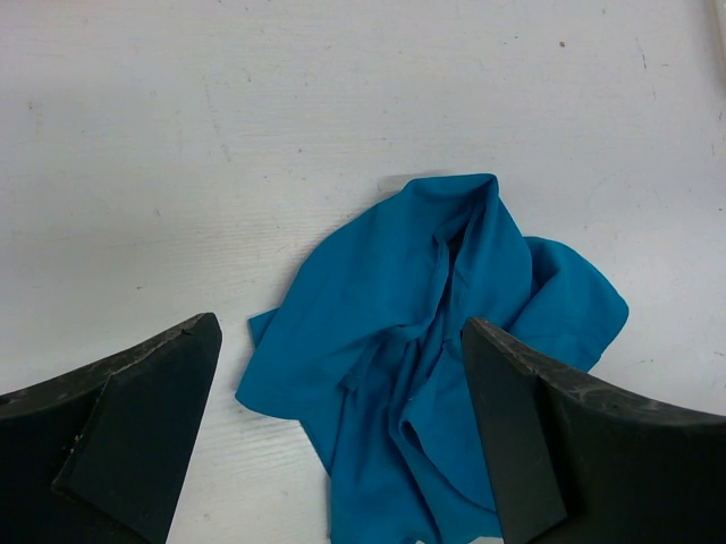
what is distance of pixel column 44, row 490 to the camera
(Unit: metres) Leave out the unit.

0.069

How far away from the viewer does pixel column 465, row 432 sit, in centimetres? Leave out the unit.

31.3

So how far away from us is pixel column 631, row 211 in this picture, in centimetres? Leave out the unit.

44.9

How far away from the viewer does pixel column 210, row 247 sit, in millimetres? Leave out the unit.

312

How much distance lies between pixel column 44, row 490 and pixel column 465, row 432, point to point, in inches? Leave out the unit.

11.3

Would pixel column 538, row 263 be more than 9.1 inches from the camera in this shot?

yes

